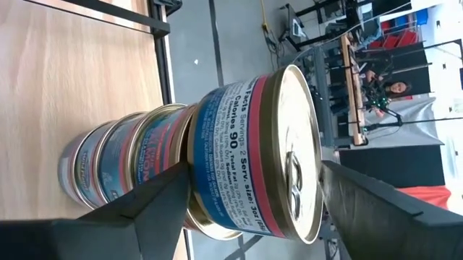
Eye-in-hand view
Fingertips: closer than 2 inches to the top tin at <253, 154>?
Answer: Yes.
